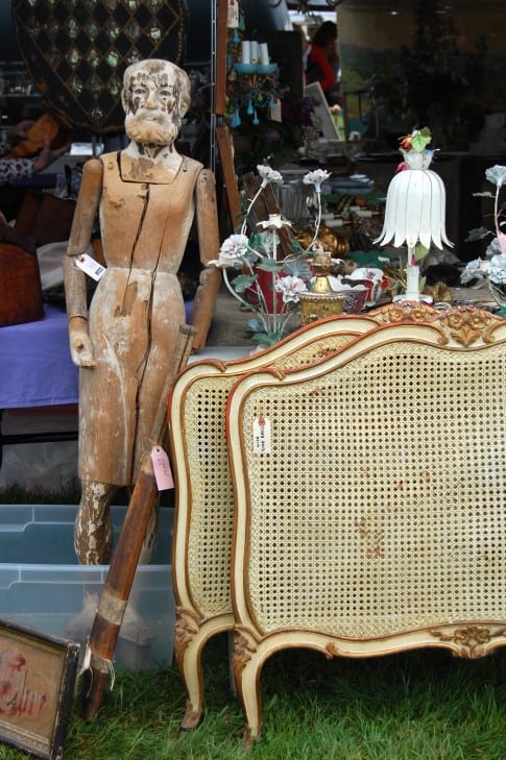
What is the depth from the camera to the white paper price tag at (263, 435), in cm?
250.6
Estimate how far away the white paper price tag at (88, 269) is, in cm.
304.3
